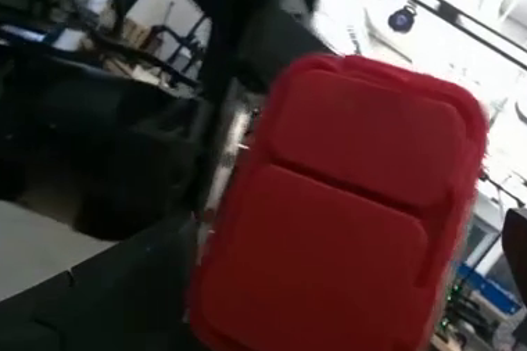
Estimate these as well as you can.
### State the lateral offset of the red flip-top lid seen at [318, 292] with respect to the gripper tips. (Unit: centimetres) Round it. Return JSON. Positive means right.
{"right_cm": -1}

